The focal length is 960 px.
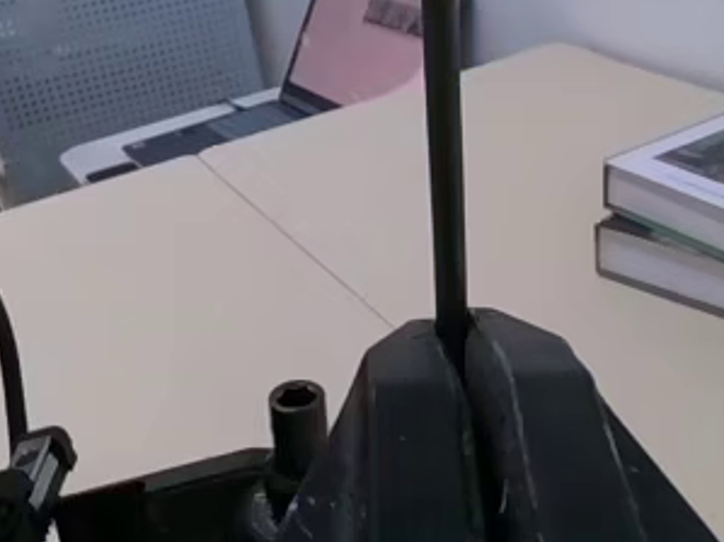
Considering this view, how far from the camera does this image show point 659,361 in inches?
18.80

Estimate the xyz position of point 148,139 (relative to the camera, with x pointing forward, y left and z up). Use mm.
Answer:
(1233, 275, 171)

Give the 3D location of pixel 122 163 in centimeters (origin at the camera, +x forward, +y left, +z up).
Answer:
(116.7, 29.3, 13.2)

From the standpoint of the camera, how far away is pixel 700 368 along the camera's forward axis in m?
0.47

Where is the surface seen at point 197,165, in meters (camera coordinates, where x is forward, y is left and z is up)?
(0.790, 0.136, 0.087)

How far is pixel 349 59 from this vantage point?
1155mm

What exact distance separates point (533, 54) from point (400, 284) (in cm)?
40.7

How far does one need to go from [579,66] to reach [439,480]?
2.735 ft

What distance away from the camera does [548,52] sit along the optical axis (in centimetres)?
89.6

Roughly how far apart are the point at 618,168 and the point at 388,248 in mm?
160

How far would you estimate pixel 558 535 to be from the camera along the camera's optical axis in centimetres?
6.3

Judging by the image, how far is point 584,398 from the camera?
0.07 m

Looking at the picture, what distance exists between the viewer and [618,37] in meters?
0.86

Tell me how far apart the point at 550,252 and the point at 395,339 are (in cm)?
50.9

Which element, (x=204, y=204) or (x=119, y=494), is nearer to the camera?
(x=119, y=494)

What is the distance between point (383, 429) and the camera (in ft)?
0.24

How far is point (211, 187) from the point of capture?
2.453 feet
